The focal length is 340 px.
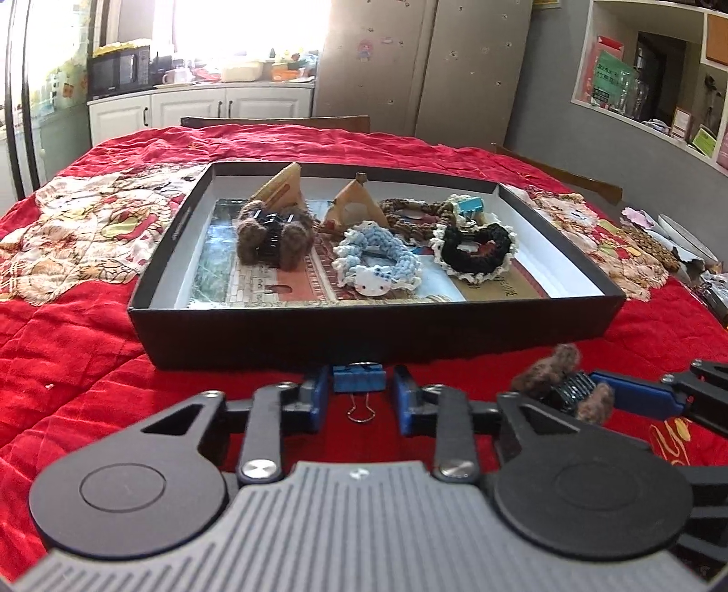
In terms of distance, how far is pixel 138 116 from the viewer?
4.572 ft

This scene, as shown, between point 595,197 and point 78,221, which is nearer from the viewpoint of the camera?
point 78,221

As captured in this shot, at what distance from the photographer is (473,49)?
1157 mm

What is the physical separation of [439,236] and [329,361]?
0.134 metres

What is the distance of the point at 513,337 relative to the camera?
18.7 centimetres

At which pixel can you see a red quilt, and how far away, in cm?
[90,364], 14.1 cm

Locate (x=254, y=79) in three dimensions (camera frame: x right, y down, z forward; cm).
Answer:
(-59.0, -115.9, 154.8)

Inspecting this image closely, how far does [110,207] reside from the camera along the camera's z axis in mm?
281

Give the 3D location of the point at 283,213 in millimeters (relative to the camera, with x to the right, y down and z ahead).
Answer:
(-55, -55, 235)

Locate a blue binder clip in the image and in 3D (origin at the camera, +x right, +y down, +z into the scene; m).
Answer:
(359, 377), at (-0.001, 0.041, 0.153)

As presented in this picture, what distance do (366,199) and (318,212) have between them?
0.065 metres

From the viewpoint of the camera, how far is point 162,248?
17.7cm

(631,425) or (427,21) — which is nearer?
(631,425)

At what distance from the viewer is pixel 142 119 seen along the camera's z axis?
141.3 cm

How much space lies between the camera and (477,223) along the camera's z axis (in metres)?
0.309

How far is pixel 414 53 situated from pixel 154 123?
4.552 feet

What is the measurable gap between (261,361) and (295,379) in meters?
0.019

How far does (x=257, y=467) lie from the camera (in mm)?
60

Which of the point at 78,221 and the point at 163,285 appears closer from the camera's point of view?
the point at 163,285

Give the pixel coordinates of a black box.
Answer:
(377, 327)
